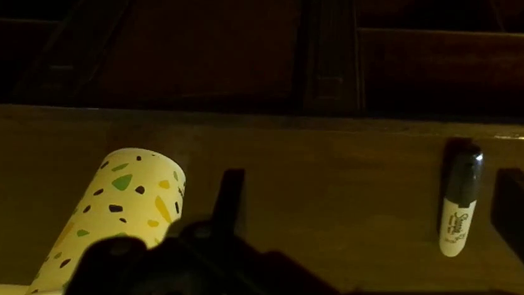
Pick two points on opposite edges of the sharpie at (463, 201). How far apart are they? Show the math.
Actual size ≈ 2.2 cm
Opposite edges: (443, 198), (475, 204)
Apparent size = √((475 − 443)² + (204 − 198)²) = 33 px
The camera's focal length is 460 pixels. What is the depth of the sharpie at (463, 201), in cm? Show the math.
Depth = focal length × actual size / apparent size = 460 × 2.2 / 33 = 30.7 cm
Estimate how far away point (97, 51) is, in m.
0.354
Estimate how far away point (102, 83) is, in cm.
32.8
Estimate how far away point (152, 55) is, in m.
0.348
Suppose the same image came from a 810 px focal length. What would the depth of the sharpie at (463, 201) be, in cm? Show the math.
Depth = focal length × actual size / apparent size = 810 × 2.2 / 33 = 54.0 cm
